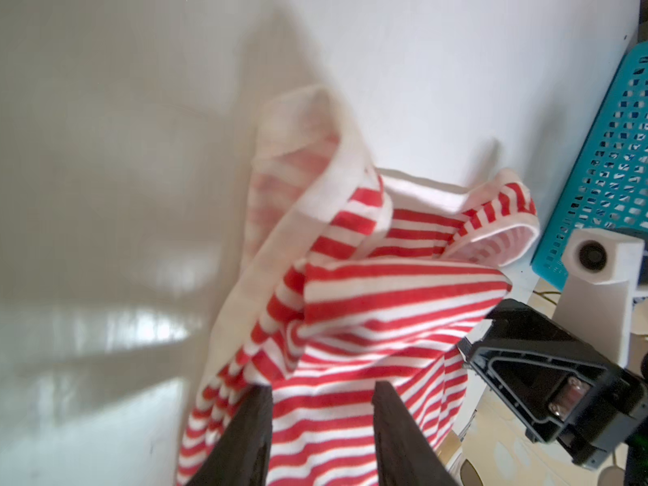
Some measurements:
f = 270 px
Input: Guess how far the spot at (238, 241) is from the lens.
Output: Maybe 8.6 cm.
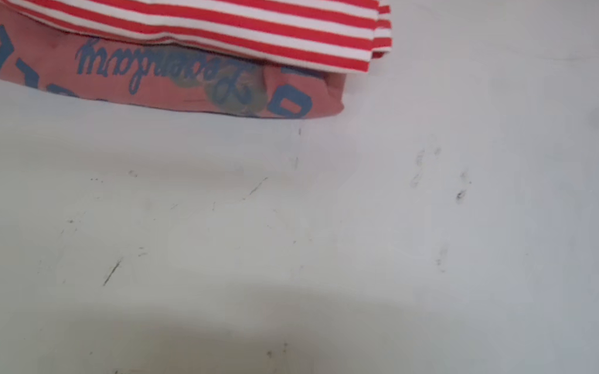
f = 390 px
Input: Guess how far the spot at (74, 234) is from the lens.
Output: Maybe 19.5 cm.
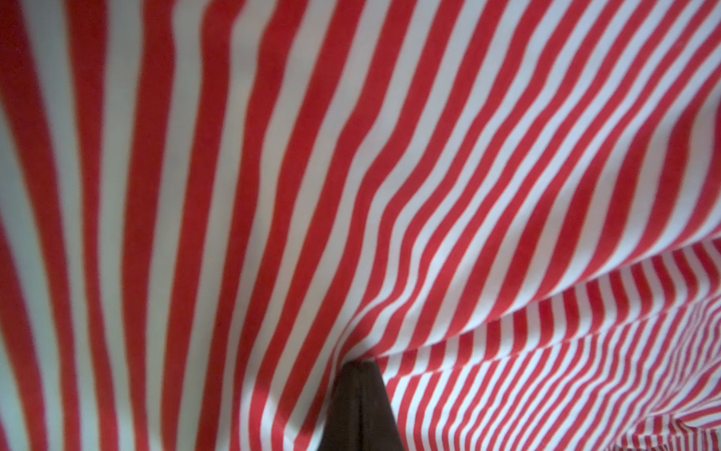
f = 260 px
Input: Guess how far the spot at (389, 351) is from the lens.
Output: Maybe 9.2 cm.
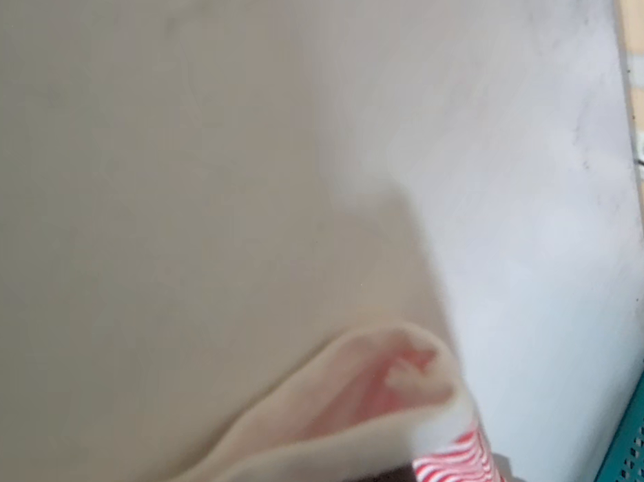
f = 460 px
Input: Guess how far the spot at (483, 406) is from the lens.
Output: Maybe 15.1 cm.
